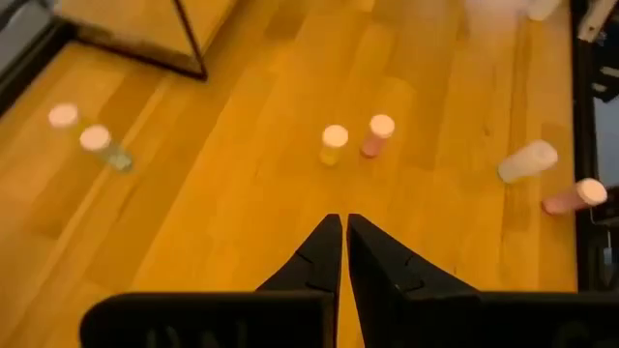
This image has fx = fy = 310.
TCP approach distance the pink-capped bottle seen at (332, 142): 0.227 m.
